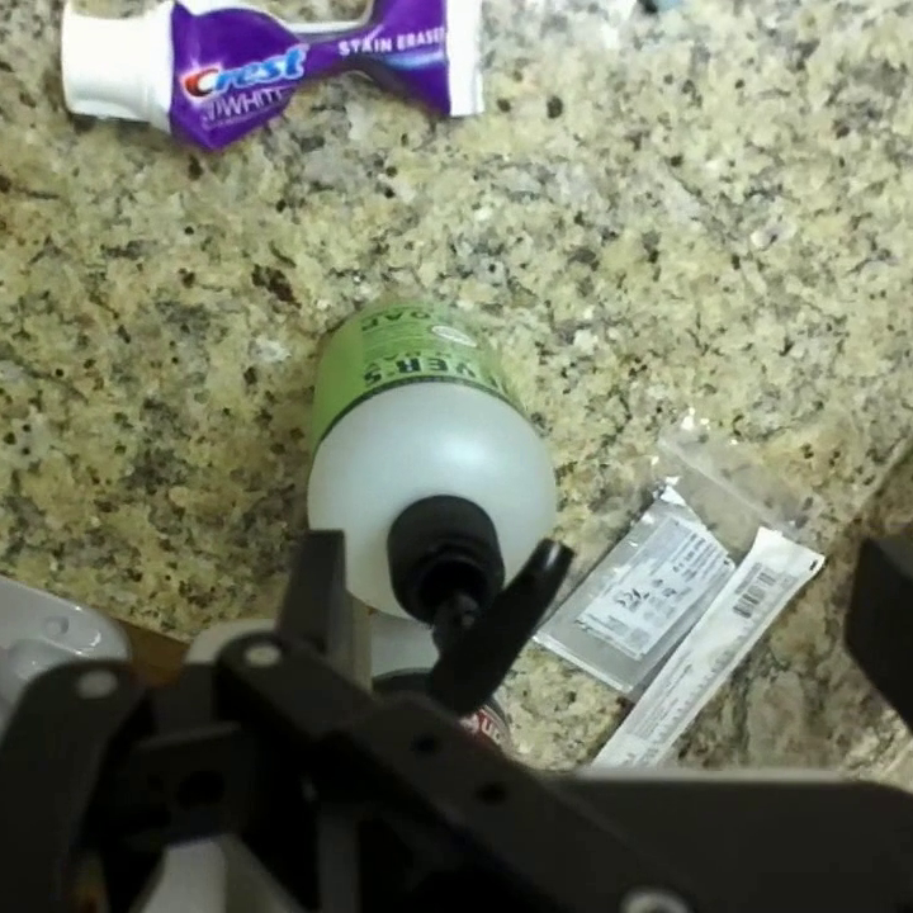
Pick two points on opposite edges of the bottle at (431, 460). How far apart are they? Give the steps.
Physical size ≈ 6.3 cm
Edges: (312, 528), (520, 410)
Apparent size = √((520 − 312)² + (528 − 410)²) = 239 px
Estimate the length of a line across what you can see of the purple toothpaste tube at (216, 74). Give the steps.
Physical size ≈ 12.5 cm
Edges: (62, 74), (478, 74)
Apparent size = 478 − 62 = 416 px
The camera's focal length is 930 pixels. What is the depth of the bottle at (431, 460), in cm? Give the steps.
Depth = focal length × physical size ÷ apparent size = 930 × 6.3 ÷ 239 = 24.5 cm
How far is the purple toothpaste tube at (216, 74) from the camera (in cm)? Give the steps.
Depth = focal length × physical size ÷ apparent size = 930 × 12.5 ÷ 416 = 27.9 cm
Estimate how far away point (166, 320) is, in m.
0.334
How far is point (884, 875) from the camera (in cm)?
8.3
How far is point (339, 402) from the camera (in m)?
0.259
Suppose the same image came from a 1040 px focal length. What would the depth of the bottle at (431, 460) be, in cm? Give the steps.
Depth = focal length × physical size ÷ apparent size = 1040 × 6.3 ÷ 239 = 27.4 cm
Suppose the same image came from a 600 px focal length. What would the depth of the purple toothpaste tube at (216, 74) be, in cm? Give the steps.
Depth = focal length × physical size ÷ apparent size = 600 × 12.5 ÷ 416 = 18.0 cm
